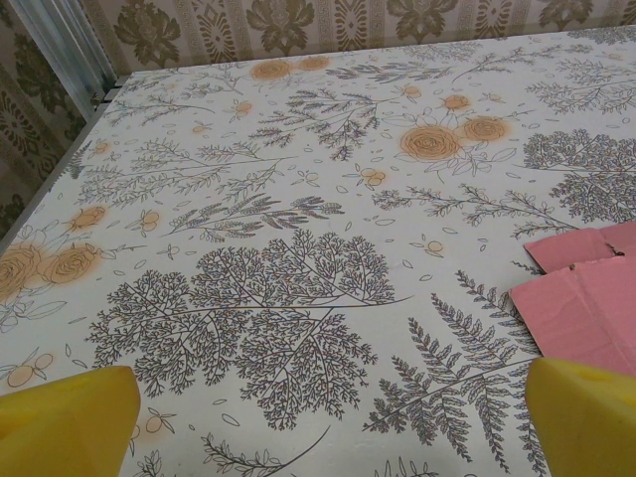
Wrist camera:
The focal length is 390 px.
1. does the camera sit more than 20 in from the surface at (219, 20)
no
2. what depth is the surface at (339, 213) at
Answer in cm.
roughly 23.4 cm
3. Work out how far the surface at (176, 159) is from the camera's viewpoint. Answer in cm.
roughly 28.8 cm
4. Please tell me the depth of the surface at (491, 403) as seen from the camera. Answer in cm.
roughly 15.5 cm
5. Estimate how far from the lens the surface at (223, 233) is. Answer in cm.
roughly 23.3 cm
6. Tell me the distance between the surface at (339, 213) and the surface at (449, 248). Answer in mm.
roughly 67 mm
